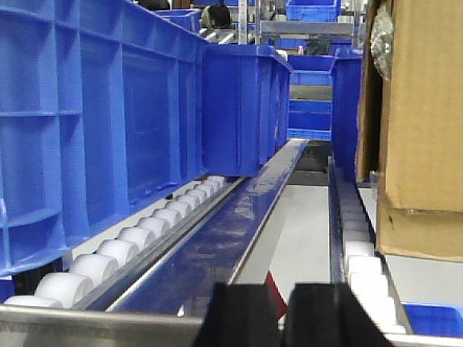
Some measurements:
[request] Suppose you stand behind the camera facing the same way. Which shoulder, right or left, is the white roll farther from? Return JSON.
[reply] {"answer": "right"}
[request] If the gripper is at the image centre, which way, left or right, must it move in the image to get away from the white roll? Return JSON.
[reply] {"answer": "right"}
